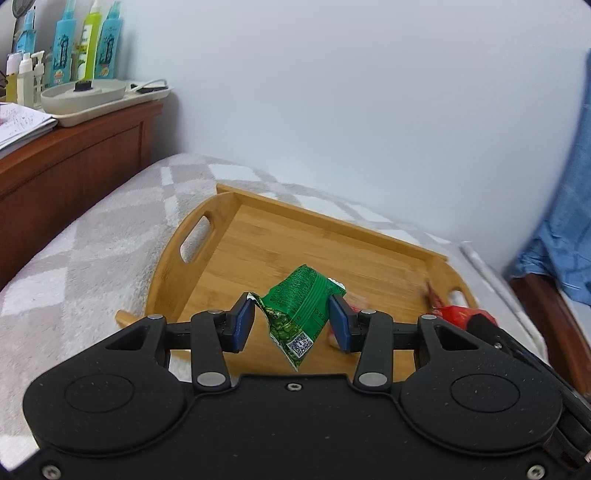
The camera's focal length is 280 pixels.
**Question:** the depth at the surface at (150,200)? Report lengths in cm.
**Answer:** 36.5 cm

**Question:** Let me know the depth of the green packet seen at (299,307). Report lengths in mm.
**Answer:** 144 mm

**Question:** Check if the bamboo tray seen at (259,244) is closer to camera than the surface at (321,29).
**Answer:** Yes

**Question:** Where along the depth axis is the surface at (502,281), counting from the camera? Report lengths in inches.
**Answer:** 20.6 in

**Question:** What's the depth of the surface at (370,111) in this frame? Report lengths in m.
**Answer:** 0.489 m

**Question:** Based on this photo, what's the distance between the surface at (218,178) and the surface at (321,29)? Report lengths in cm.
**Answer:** 34.4 cm

